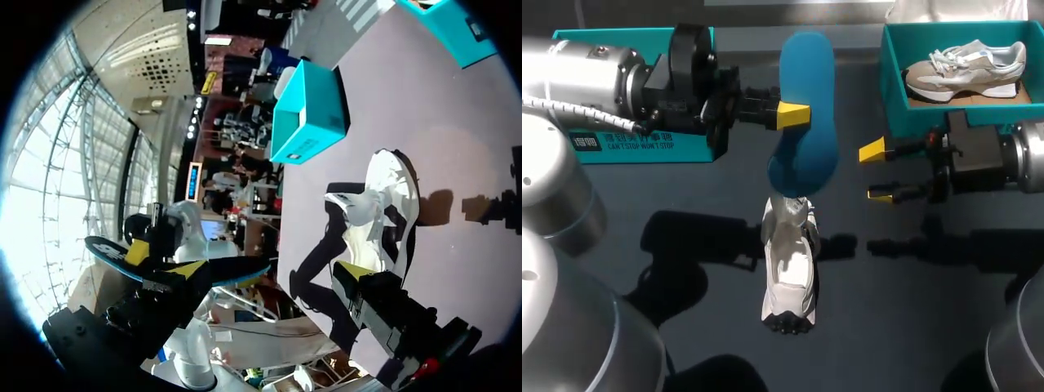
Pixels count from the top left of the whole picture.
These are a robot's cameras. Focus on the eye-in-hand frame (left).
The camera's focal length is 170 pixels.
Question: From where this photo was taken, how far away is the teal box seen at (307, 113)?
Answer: 0.430 m

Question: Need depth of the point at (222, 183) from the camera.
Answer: 3.267 m

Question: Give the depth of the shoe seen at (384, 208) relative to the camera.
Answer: 0.238 m

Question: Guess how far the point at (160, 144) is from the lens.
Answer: 5.012 m

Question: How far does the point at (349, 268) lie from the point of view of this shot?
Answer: 0.087 m

